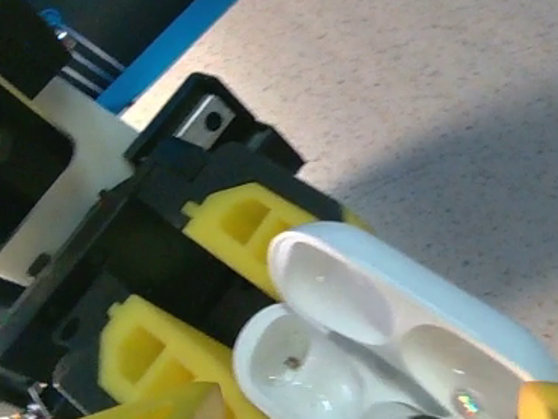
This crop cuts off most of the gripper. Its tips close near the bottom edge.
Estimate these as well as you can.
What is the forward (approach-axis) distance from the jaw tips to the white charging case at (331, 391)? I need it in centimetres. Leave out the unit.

1.5

